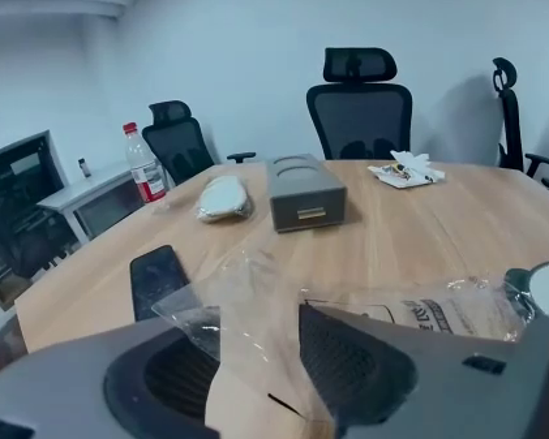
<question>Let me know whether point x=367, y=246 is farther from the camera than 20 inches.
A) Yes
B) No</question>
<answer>B</answer>
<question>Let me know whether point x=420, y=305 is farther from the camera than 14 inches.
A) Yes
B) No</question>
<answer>B</answer>
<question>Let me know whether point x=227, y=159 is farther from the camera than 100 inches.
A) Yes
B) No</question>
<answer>B</answer>
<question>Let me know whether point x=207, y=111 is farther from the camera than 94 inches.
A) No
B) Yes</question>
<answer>A</answer>
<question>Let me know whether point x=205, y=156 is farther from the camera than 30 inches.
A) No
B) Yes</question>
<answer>B</answer>
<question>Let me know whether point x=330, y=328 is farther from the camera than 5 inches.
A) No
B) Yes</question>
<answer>A</answer>
